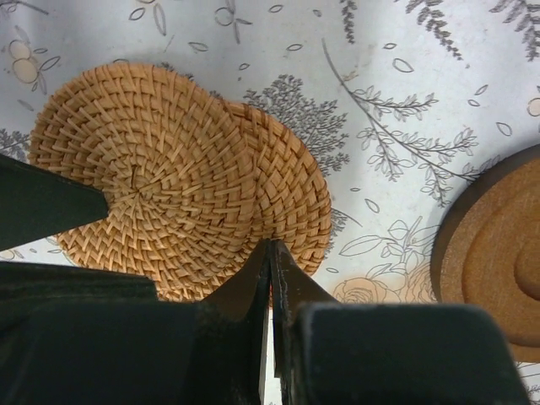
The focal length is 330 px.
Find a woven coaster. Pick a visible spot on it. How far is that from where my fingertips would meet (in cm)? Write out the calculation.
Where the fingertips would meet: at (271, 247), depth: about 14.9 cm
Woven coaster: at (132, 131), depth: about 13.0 cm
Ahead = object depth - fingertip depth = 13.0 - 14.9 = -1.9 cm
Right of the fingertips: about -5.5 cm
Down from the fingertips: about -4.8 cm
Distance = sqrt(ahead^2 + right^2 + down^2) = sqrt((-1.9)^2 + (-5.5)^2 + (-4.8)^2) = 7.5 cm
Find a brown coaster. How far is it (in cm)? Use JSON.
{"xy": [486, 249], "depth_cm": 14.4}
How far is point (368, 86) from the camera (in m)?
0.133
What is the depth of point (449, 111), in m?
0.135
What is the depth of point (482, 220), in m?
0.138
